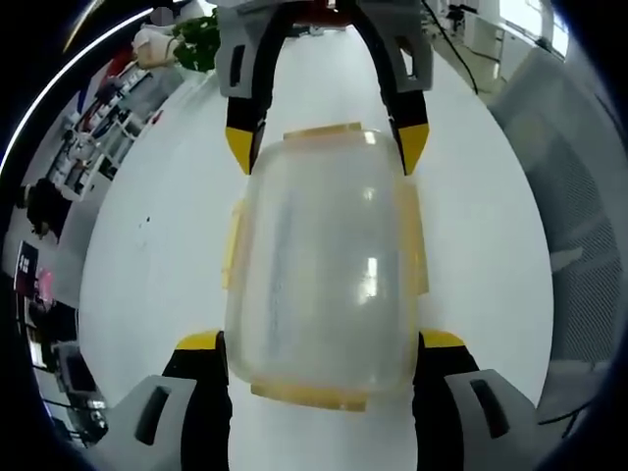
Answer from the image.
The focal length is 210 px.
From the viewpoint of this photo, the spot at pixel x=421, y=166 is 19.4 centimeters away.
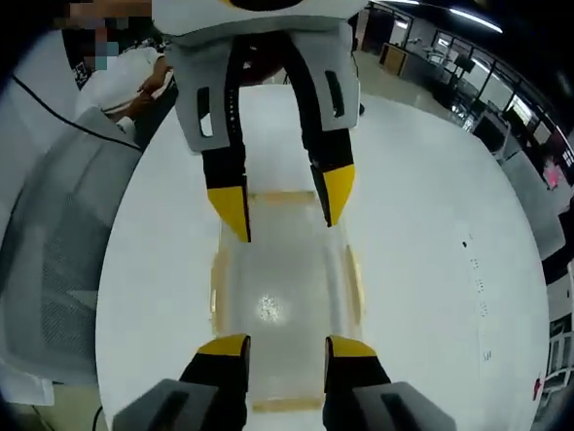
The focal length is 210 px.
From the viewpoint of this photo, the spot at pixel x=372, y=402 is 4.1 centimeters away.
